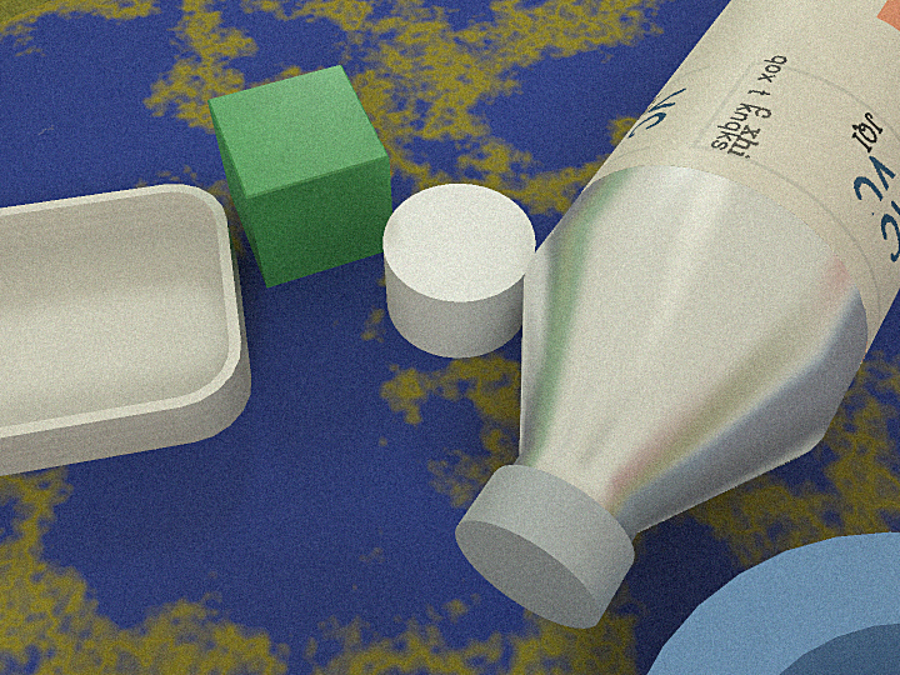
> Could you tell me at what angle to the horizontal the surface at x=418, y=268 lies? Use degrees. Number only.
0
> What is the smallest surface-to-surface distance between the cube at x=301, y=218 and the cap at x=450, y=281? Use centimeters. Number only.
0.5
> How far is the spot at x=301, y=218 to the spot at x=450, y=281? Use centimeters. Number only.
4.1
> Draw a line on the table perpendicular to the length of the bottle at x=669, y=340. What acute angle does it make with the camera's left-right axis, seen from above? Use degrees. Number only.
32
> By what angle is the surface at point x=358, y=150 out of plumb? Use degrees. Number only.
90
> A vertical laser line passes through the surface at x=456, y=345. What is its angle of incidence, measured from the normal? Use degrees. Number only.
90
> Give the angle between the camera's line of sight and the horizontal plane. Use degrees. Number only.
56
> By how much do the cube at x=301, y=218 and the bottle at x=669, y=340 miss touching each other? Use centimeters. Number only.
4.5
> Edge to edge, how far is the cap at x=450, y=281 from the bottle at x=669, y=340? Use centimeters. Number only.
0.6
